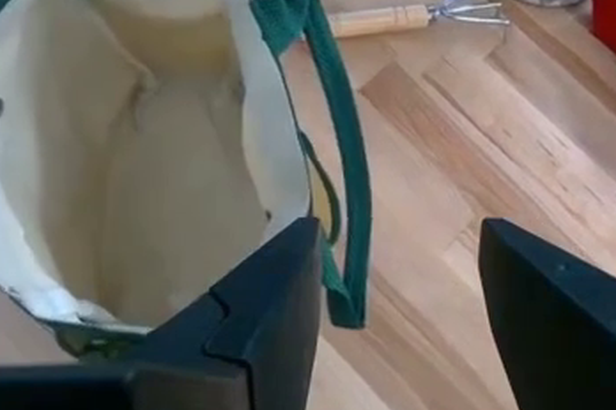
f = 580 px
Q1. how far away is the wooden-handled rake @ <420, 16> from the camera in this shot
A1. 41.8 cm

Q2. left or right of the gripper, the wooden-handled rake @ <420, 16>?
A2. right

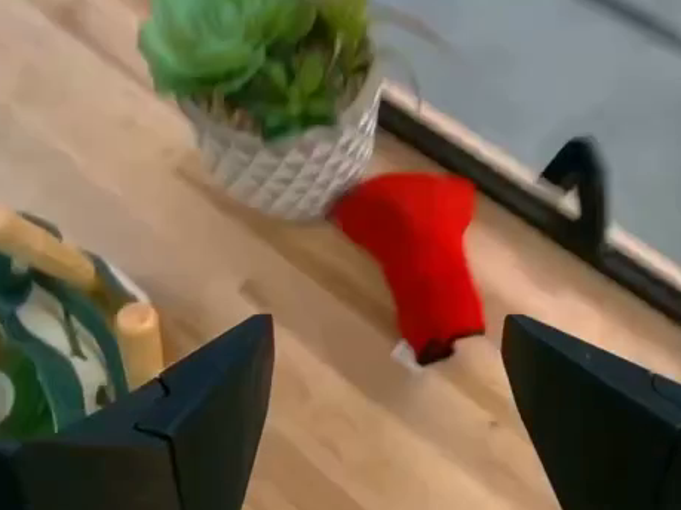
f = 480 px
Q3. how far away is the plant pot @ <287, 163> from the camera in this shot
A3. 29.0 cm

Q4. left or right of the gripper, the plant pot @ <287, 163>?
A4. left

